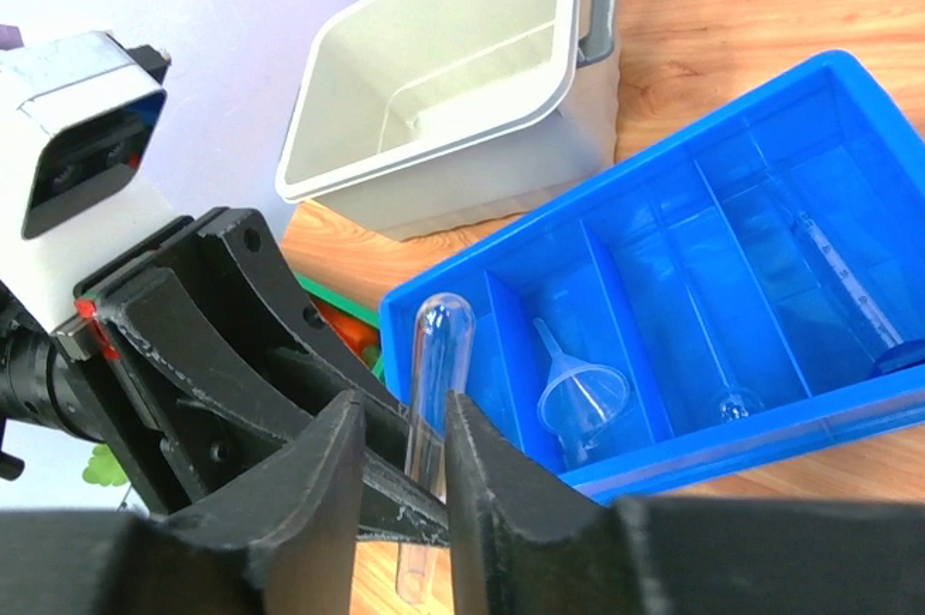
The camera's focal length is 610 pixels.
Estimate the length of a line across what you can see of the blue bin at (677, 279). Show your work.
Actual span ~ 20.4 cm
Edges: (616, 167), (777, 459)
Span in the image = sqrt((777 - 616)**2 + (459 - 167)**2) = 333 px
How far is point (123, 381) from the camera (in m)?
0.176
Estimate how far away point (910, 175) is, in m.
0.295
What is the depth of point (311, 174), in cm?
58.0
